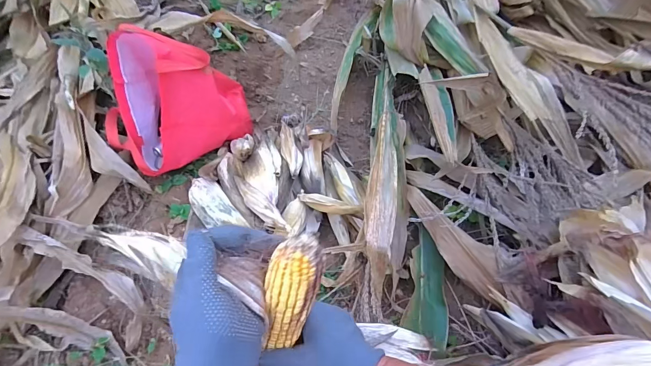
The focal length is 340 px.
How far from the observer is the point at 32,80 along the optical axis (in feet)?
3.344

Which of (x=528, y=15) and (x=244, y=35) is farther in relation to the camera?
(x=244, y=35)

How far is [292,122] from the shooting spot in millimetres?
991

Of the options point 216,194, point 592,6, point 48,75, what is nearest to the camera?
point 216,194

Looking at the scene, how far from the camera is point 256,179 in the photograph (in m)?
0.758

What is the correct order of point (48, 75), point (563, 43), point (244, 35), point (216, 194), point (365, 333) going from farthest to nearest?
point (244, 35) > point (48, 75) > point (216, 194) > point (563, 43) > point (365, 333)

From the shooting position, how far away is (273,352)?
1.147 ft

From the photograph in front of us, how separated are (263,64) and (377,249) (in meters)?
0.916

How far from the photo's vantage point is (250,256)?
308 mm

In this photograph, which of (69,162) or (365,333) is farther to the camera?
(69,162)

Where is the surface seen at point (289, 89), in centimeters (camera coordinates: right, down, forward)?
(-12.6, -32.8, 118.3)

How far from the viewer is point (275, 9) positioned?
1444mm

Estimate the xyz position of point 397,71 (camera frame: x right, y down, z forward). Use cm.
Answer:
(19.5, -30.2, 91.6)

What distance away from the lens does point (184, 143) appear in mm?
804

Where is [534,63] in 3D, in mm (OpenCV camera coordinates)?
(553, -316, 896)

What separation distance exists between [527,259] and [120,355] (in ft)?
2.677

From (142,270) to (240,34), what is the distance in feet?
3.988

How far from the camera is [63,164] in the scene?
0.809 m

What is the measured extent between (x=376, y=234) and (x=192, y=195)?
0.455 metres

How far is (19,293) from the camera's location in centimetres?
68.9

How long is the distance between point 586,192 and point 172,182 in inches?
36.48

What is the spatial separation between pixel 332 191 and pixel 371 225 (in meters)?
0.254

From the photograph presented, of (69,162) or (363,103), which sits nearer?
(69,162)
